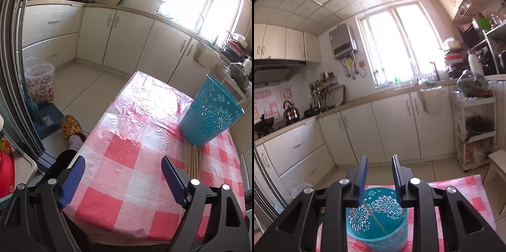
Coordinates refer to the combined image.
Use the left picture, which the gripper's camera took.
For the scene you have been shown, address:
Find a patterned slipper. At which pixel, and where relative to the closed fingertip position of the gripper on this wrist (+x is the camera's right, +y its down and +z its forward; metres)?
(70, 126), offset (-0.282, -0.033, 0.437)

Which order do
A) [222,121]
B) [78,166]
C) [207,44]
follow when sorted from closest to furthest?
[78,166] < [222,121] < [207,44]

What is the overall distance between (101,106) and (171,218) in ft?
2.85

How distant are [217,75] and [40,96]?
4.920 ft

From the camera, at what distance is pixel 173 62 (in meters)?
0.98

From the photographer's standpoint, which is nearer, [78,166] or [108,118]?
[78,166]

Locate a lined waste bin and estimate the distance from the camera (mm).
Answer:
(40, 85), 577 mm

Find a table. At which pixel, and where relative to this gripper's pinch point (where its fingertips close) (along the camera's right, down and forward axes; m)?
(123, 174), offset (0.001, 0.042, 0.047)

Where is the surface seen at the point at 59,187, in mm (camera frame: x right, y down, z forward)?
(-46, 43, 66)

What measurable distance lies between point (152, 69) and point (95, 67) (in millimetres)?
653

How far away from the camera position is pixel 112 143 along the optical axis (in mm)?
207

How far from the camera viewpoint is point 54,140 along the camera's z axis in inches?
23.73

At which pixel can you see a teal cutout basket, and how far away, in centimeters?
(210, 114), 20.7 centimeters

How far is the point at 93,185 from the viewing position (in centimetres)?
14.9

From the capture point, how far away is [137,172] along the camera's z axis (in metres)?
0.19

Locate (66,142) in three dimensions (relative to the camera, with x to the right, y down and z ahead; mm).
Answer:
(-307, 84, 562)

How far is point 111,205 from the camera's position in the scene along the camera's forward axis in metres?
0.14

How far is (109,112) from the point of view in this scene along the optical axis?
25.1 centimetres

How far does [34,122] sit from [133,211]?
59.5 cm

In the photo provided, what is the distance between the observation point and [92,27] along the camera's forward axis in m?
0.89

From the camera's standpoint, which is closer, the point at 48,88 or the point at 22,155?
the point at 22,155
